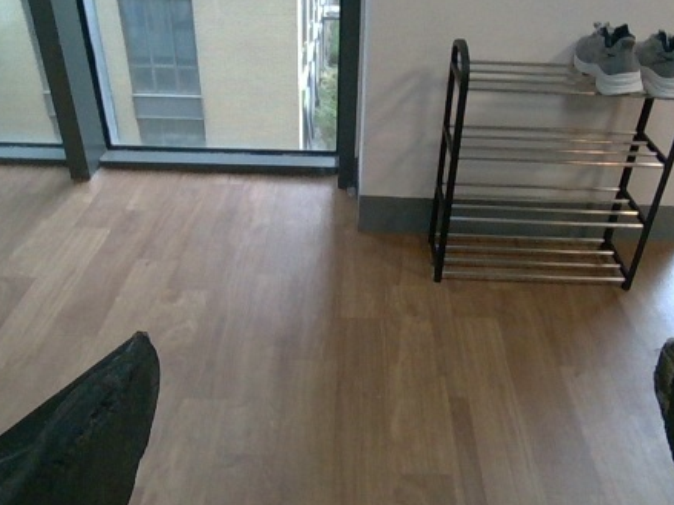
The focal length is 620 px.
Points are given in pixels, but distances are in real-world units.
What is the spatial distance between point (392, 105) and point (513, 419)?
0.65 m

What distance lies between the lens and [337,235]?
4.736ft

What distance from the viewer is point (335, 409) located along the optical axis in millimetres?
1024

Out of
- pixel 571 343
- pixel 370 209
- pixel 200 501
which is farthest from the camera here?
pixel 370 209

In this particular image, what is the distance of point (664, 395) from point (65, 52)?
173.9 centimetres

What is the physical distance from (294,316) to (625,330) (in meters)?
0.65

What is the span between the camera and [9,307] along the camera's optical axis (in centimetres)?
121.3

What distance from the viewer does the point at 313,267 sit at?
1.33m

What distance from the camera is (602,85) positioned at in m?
1.09

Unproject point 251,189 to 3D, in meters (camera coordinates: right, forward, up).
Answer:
(-0.225, 1.608, 0.166)

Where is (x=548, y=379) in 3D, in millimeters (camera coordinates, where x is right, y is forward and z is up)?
(373, 1081, -223)

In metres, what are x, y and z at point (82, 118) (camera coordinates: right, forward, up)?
(-0.698, 1.670, 0.367)

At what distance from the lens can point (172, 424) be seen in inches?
39.06

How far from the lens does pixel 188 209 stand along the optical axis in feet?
4.99

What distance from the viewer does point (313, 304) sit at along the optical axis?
1.24 meters

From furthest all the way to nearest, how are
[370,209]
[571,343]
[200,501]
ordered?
[370,209] → [571,343] → [200,501]

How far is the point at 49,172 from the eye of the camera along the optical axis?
1666 millimetres

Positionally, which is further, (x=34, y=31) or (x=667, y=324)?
(x=34, y=31)

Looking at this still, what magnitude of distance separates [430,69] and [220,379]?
709mm

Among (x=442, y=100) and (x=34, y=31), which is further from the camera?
(x=34, y=31)

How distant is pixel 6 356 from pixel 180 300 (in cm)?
32.0

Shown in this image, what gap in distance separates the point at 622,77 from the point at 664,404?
3.647ft

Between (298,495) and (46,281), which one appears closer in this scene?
(298,495)
